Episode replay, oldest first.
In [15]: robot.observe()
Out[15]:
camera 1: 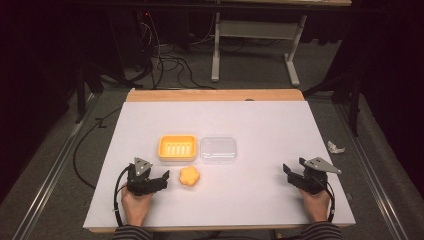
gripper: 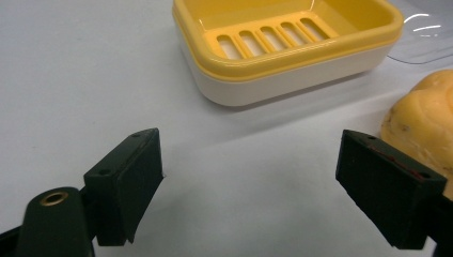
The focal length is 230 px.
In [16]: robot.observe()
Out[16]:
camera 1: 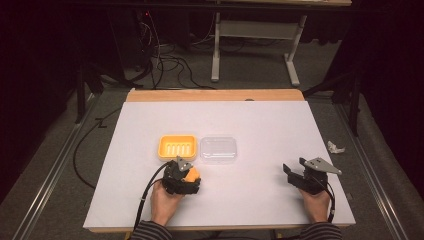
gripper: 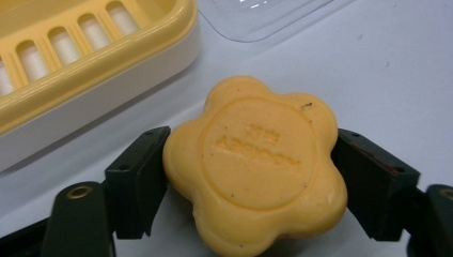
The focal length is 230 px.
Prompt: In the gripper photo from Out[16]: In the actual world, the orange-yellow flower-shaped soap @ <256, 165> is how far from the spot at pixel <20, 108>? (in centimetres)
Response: Approximately 8.6 centimeters

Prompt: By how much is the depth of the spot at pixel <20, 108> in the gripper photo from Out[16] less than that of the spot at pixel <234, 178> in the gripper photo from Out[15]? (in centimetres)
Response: 3.5 centimeters

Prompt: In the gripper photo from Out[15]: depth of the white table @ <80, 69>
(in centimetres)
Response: Approximately 16.2 centimeters

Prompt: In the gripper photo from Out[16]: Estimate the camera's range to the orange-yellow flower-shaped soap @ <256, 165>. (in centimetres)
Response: Approximately 6.5 centimeters

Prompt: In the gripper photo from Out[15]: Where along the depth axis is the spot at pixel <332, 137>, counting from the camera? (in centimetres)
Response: Approximately 13.2 centimeters

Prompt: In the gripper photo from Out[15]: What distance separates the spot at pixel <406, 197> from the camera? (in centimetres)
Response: Approximately 6.4 centimeters

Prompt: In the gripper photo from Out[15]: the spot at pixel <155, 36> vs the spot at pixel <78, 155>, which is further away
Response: The spot at pixel <155, 36>

